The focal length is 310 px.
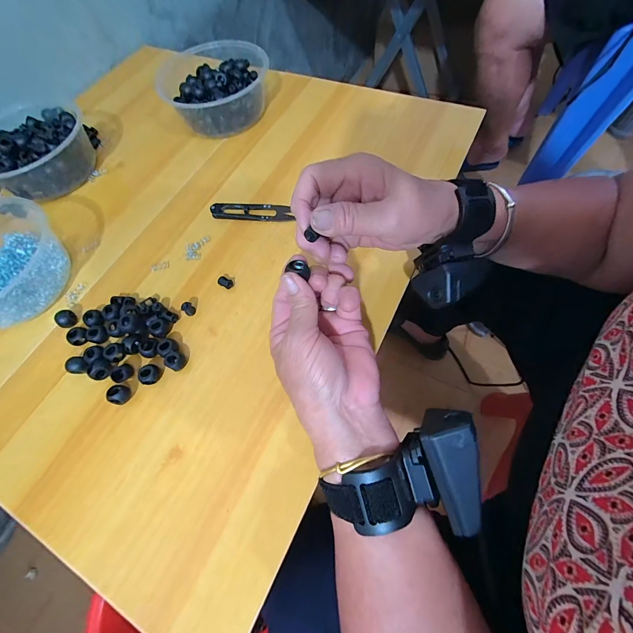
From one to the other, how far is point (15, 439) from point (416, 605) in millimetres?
324

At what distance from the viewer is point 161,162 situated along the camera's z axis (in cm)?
39.4

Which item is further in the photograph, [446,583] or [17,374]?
[17,374]

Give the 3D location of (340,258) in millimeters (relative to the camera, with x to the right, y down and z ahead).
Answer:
(17, -41, 222)

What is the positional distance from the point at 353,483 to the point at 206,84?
458 mm

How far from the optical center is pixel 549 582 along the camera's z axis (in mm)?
144

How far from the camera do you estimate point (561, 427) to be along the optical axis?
20.4 centimetres

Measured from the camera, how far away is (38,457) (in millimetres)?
252

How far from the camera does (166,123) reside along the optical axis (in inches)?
16.86

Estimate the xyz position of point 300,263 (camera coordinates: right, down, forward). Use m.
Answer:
(-0.011, -0.037, 0.213)

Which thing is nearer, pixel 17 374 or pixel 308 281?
pixel 308 281

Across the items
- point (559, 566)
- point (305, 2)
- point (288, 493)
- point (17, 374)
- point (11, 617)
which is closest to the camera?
point (559, 566)

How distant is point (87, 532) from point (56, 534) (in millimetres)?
23

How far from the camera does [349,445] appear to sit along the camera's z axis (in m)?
0.185

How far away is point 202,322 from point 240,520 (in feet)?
0.545

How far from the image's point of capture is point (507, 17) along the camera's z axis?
1.821 ft

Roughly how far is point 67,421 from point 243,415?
15.5 cm

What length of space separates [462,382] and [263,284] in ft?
1.903

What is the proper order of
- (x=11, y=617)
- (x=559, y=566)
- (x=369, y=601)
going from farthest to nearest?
(x=11, y=617) → (x=369, y=601) → (x=559, y=566)

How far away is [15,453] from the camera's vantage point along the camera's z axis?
0.835 ft

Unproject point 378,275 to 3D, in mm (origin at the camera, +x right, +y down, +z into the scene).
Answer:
(59, -38, 292)

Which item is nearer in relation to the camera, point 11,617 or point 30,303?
point 30,303

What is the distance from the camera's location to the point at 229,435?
0.244 metres
